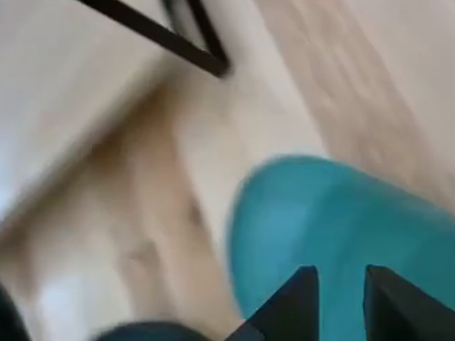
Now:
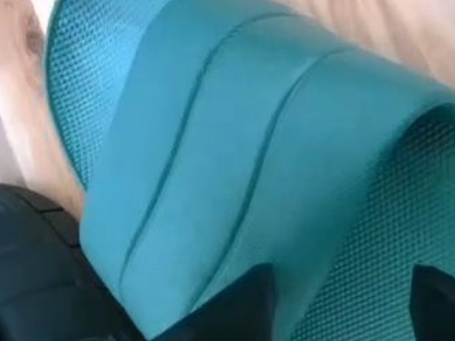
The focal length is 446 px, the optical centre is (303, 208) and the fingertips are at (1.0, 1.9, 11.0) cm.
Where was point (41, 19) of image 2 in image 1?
[208, 201]
